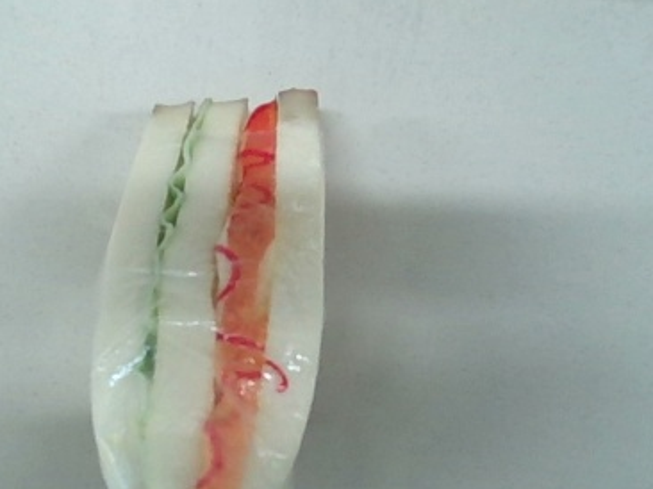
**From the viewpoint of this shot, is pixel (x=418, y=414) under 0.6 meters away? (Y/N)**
Y

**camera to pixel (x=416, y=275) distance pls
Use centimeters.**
~23.6 centimeters

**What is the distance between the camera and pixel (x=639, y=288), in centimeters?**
~24.8 centimeters

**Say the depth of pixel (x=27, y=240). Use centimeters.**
~21.6 centimeters

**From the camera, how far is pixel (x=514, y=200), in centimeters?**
~23.5 centimeters

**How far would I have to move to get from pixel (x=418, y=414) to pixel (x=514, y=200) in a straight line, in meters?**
~0.080 meters

